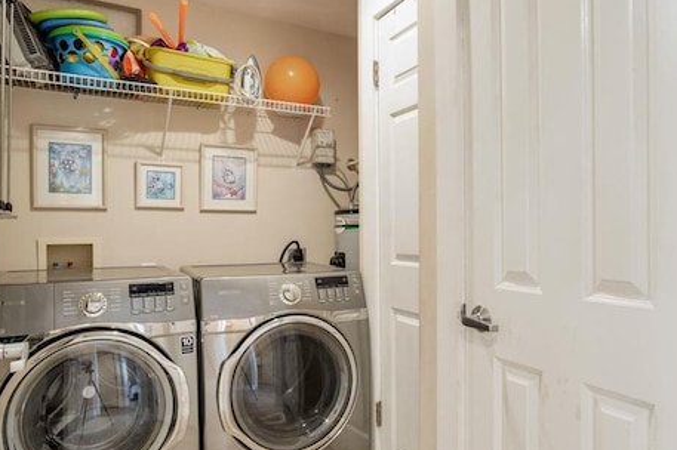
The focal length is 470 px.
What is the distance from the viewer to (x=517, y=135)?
118 centimetres

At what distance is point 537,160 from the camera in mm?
1130

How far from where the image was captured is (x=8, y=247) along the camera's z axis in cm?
212

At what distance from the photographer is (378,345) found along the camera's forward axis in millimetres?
2077

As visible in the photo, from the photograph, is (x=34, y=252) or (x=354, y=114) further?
(x=354, y=114)

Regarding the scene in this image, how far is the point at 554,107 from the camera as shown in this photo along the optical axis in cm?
108

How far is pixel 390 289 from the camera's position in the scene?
79.7 inches

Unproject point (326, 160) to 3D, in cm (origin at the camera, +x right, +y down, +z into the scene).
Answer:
(-7, -37, 272)

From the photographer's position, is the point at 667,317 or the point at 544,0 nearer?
the point at 667,317

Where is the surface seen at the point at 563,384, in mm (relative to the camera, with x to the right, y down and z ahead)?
(509, 360, 1047)

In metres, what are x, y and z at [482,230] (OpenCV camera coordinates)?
(0.39, 0.02, 1.28)

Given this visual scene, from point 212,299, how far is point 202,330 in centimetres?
12

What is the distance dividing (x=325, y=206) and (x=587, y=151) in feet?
6.31

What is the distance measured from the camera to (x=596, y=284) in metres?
0.99

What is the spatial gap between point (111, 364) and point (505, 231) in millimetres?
1394

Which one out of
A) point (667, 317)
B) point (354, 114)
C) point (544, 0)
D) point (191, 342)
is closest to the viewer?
point (667, 317)

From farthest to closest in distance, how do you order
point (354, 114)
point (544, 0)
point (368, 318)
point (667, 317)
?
point (354, 114) > point (368, 318) > point (544, 0) > point (667, 317)

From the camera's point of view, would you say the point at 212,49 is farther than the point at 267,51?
No

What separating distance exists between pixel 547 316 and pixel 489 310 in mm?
182

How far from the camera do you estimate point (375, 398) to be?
2080 millimetres

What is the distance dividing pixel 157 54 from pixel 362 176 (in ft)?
3.50

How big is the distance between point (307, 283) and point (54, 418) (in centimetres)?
101

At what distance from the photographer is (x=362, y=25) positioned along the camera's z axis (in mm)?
2201
